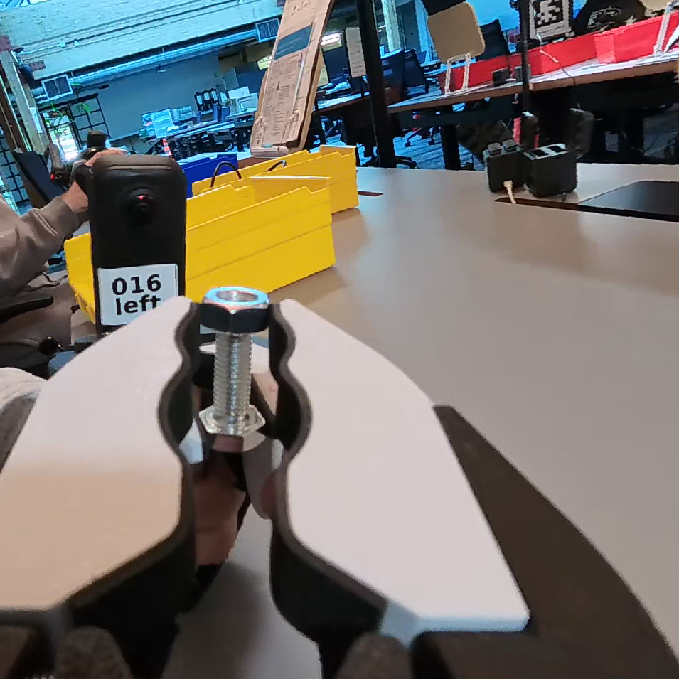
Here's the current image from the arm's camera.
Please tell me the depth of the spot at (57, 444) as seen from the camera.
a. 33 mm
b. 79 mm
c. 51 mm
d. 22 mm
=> b
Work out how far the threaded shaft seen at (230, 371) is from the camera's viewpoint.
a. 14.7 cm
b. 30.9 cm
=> a
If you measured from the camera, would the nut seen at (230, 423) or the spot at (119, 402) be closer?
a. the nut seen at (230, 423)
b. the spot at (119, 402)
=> b
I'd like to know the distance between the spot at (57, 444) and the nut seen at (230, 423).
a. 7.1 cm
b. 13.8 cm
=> a
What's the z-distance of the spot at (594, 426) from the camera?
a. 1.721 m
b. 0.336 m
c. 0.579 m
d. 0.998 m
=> b
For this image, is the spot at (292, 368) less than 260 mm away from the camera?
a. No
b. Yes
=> b
